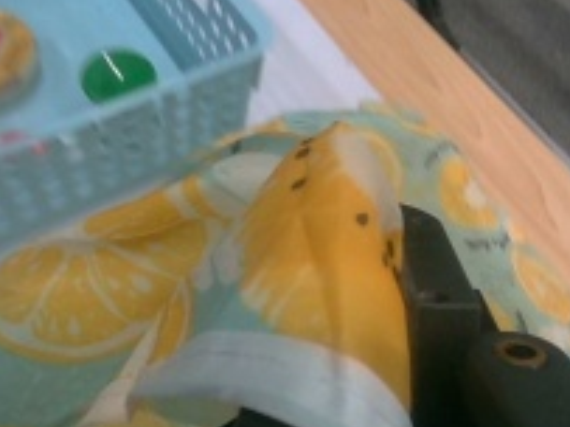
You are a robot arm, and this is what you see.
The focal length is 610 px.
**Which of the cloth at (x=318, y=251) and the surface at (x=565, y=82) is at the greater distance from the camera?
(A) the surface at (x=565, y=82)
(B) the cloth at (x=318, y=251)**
(A) the surface at (x=565, y=82)

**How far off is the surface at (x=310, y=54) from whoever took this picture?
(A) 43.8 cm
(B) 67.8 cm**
(A) 43.8 cm

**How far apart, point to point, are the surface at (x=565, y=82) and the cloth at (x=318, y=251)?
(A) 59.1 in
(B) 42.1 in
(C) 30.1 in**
(A) 59.1 in

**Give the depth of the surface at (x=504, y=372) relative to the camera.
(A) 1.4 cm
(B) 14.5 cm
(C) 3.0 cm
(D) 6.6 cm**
(D) 6.6 cm

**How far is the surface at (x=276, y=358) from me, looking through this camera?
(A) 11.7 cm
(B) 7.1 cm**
(B) 7.1 cm

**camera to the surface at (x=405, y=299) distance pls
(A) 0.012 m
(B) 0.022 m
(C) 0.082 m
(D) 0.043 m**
(C) 0.082 m

